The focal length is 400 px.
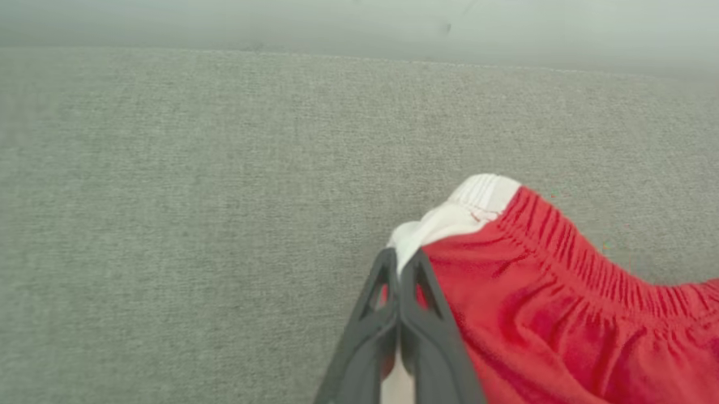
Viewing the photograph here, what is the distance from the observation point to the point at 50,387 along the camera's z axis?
136mm

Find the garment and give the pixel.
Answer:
[646,367]

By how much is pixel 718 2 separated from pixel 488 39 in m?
0.21

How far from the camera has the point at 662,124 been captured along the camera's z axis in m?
0.23

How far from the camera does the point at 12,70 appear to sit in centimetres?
20.4

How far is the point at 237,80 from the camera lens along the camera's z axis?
211mm

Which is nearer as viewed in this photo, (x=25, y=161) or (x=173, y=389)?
(x=173, y=389)

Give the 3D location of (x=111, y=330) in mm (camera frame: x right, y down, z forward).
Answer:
(-89, 47, 146)

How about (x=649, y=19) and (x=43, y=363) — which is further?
(x=649, y=19)

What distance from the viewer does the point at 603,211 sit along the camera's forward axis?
0.19m

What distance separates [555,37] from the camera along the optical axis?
0.36 m

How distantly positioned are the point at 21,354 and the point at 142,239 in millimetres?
54

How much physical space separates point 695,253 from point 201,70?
0.896 feet

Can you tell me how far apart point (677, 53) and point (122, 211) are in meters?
0.51

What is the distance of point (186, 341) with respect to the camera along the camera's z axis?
0.479ft

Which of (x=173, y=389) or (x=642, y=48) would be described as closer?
(x=173, y=389)

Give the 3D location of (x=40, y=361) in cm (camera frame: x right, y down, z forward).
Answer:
(-11.0, 5.5, 13.9)

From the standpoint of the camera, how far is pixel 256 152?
0.19 meters
